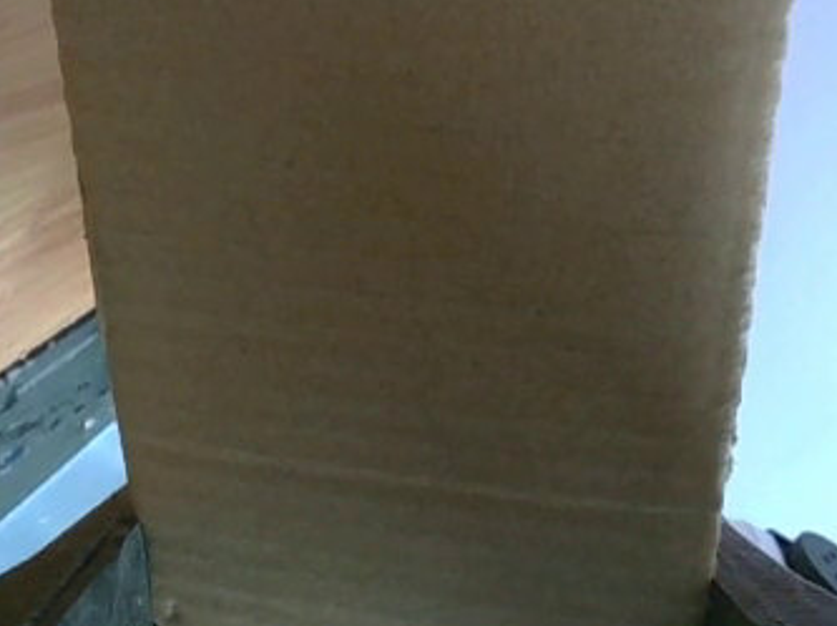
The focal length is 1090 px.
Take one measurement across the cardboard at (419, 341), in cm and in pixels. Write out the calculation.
Physical span ≈ 5.4 cm
Edges: (109, 341), (742, 341)
Span in pixels = 742 - 109 = 633 px
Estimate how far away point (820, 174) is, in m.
0.760
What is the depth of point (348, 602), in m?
0.106
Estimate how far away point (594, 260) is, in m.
0.084
